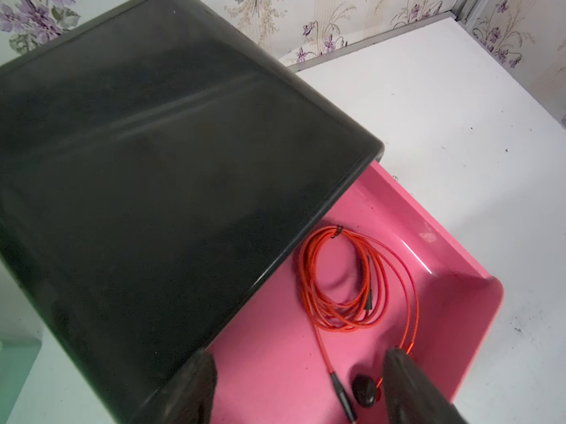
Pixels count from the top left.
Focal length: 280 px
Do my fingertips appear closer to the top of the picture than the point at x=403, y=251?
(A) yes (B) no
B
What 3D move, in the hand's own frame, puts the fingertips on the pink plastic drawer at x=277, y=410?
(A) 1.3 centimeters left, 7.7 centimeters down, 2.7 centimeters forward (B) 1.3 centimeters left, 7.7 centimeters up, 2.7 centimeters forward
A
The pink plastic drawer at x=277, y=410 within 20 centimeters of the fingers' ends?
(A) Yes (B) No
A
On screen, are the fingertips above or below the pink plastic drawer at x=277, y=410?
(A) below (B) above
B
